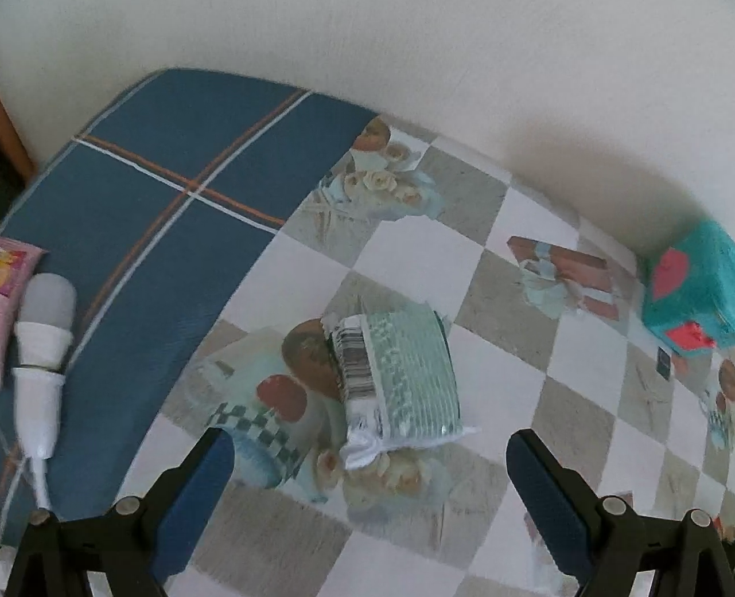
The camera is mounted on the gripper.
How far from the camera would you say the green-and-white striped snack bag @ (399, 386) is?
14.8 centimeters from the camera.
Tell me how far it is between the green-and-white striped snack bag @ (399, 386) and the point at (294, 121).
Straight line: 22.1 centimeters.
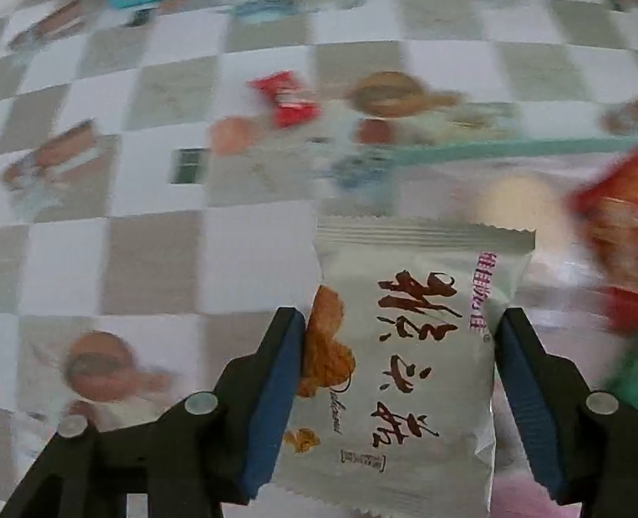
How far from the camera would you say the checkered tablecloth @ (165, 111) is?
28.0 centimeters from the camera.
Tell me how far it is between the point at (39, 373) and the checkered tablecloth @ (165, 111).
Straight line: 18.8 centimeters.
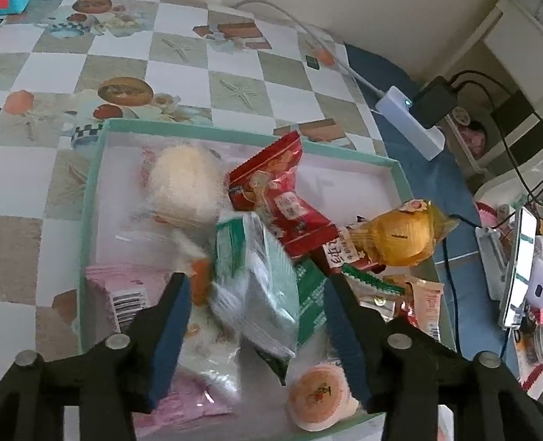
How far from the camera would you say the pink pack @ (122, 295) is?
15.4 centimeters from the camera.
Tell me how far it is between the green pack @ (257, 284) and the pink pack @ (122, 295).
Straight line: 7.2 centimeters.
